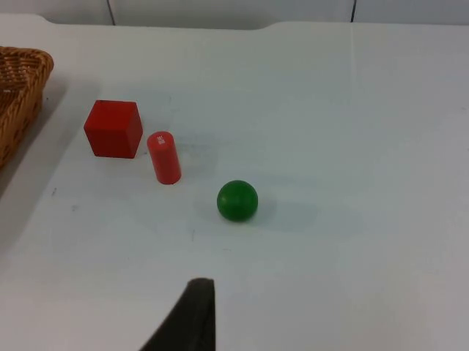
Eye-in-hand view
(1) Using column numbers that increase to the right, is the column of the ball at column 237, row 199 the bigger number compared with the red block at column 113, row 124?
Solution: Yes
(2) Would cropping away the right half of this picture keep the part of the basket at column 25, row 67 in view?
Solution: Yes
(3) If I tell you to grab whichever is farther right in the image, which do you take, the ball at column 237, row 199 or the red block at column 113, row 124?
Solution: The ball
